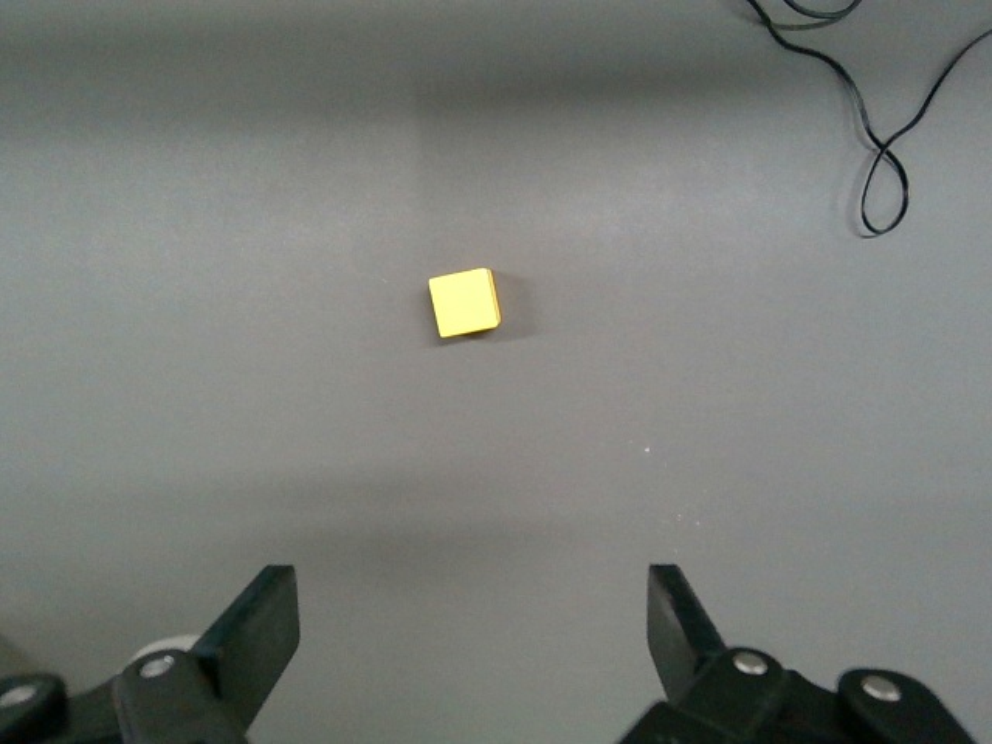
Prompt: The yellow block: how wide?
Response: about 53 mm

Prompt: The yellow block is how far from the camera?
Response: about 502 mm

